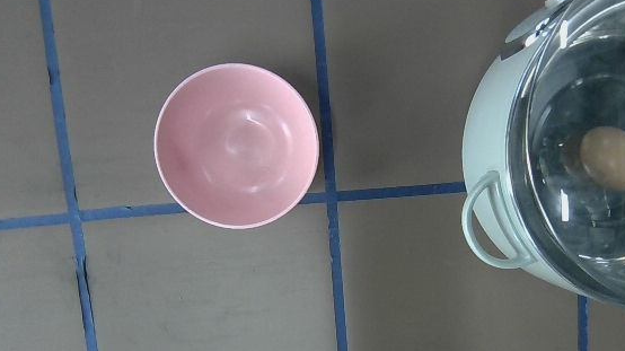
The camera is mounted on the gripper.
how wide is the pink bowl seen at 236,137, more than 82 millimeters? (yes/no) yes
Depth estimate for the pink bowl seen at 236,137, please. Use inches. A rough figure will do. 19 inches
